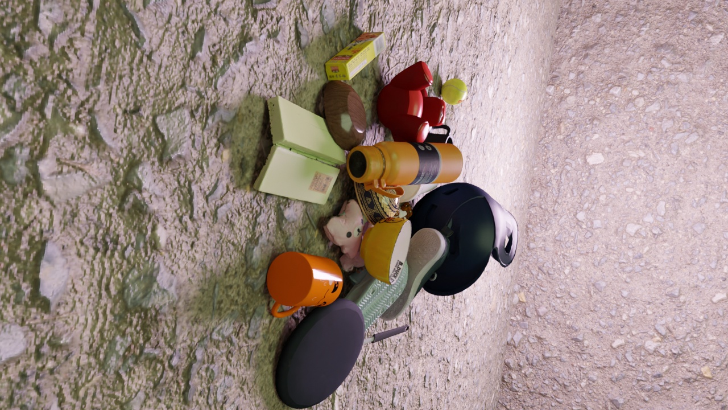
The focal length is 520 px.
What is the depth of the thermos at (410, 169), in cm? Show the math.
Edges: (346, 167), (462, 167)
Actual span across the view ≈ 20.3 cm
Span in the image = 462 - 346 = 116 px
Depth = focal length · actual span / span in the image = 520 · 20.3 / 116 = 91.0 cm
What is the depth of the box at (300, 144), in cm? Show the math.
Edges: (308, 110), (291, 199)
Actual span across the view ≈ 13.4 cm
Span in the image = √((308 - 291)² + (199 - 110)²) = 91 px
Depth = focal length · actual span / span in the image = 520 · 13.4 / 91 = 76.6 cm
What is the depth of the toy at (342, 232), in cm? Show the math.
Edges: (358, 205), (328, 239)
Actual span across the view ≈ 7.9 cm
Span in the image = √((358 - 328)² + (239 - 205)²) = 45 px
Depth = focal length · actual span / span in the image = 520 · 7.9 / 45 = 91.3 cm
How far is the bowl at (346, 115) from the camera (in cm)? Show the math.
Edges: (332, 80), (352, 149)
Actual span across the view ≈ 11.6 cm
Span in the image = √((352 - 332)² + (149 - 80)²) = 72 px
Depth = focal length · actual span / span in the image = 520 · 11.6 / 72 = 83.8 cm
